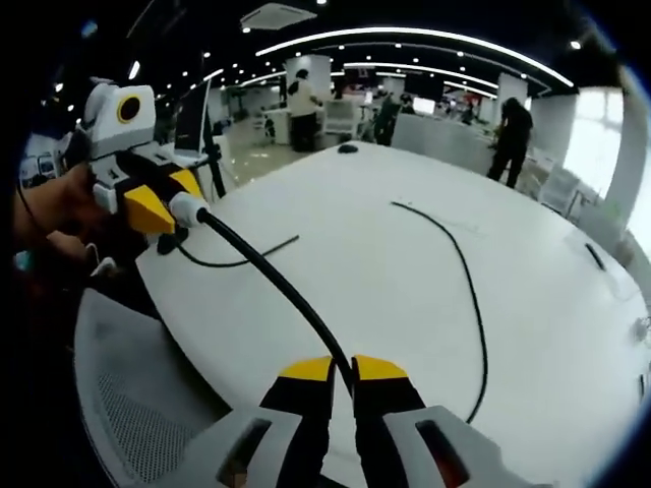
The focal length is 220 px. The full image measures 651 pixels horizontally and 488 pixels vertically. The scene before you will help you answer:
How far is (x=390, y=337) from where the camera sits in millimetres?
279

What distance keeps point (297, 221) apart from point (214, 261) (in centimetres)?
21.0

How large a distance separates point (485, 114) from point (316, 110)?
13.244ft

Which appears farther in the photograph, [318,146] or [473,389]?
[318,146]

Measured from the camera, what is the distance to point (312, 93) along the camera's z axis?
2712mm

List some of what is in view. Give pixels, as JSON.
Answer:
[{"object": "cable gland", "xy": [187, 209]}]

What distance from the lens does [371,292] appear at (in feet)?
1.118

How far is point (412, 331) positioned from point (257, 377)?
22.3 centimetres

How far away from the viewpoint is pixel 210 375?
22.1 cm

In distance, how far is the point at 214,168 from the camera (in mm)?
650

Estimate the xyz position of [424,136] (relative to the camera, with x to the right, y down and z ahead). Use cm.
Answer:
(47.6, -62.2, 95.9)

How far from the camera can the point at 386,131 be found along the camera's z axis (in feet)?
7.437

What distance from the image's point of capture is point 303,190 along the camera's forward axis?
2.007ft

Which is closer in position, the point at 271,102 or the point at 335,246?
the point at 335,246

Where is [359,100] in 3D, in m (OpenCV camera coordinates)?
(0.346, -2.207, 2.525)

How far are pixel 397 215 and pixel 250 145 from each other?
14.521ft

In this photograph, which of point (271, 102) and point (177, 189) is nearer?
point (177, 189)

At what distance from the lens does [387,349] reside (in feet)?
0.871
